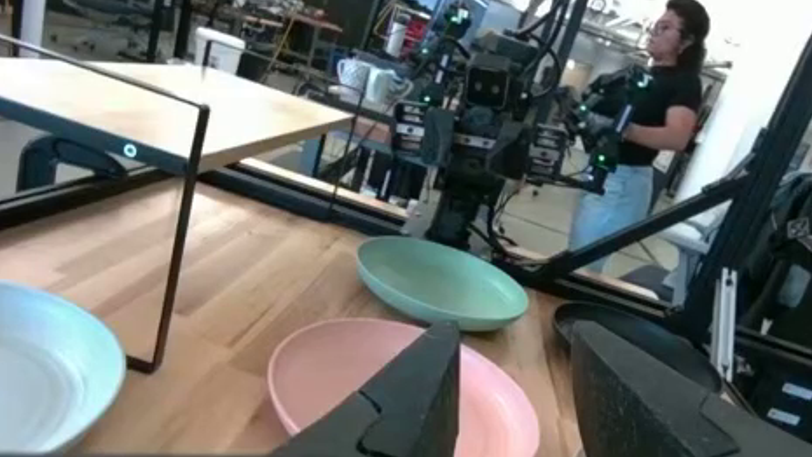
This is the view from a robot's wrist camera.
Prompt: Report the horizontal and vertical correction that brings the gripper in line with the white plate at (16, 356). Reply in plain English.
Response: Needs 29.0 centimeters left and 12.4 centimeters down to point at the white plate at (16, 356).

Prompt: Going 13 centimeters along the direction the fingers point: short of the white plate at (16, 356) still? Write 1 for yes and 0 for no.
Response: 1

